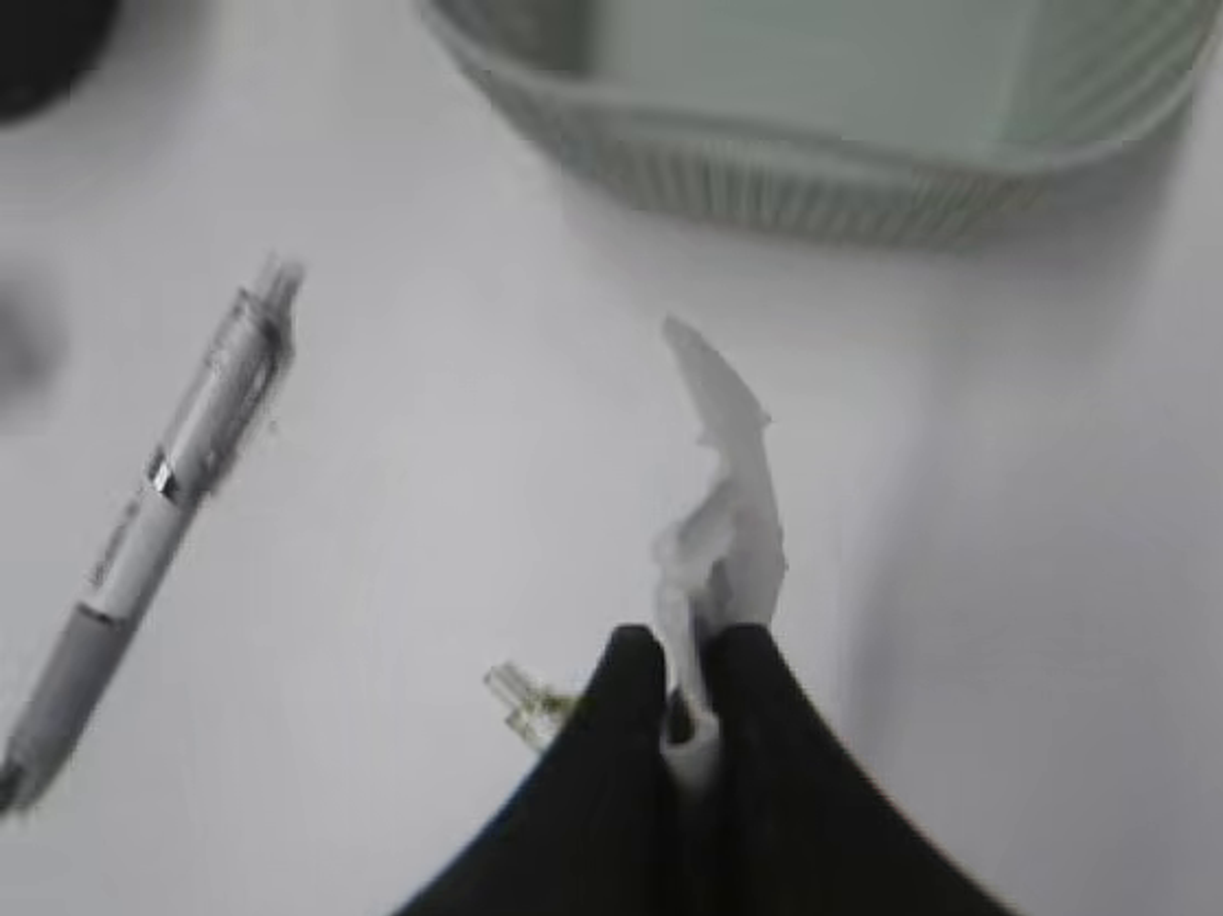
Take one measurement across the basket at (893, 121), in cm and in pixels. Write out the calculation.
Physical span ≈ 15.9 cm
Edge pixels: (511, 121), (1164, 121)
Span in pixels = 1164 - 511 = 653 px
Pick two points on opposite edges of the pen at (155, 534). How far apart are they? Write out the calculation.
Physical span ≈ 14.9 cm
Edge pixels: (12, 809), (296, 266)
Span in pixels = sqrt((296 - 12)^2 + (809 - 266)^2) = 613 px
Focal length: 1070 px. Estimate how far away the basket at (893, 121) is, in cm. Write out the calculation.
Distance from the camera = focal length * physical span / span in pixels = 1070 * 15.9 / 653 = 26.1 cm
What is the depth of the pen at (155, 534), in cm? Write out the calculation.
Distance from the camera = focal length * physical span / span in pixels = 1070 * 14.9 / 613 = 26.0 cm
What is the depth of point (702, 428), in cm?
26.4
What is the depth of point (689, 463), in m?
0.267
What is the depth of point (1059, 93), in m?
0.267
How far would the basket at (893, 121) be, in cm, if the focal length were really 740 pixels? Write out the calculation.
Distance from the camera = focal length * physical span / span in pixels = 740 * 15.9 / 653 = 18.0 cm
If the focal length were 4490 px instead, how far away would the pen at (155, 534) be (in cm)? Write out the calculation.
Distance from the camera = focal length * physical span / span in pixels = 4490 * 14.9 / 613 = 109.1 cm
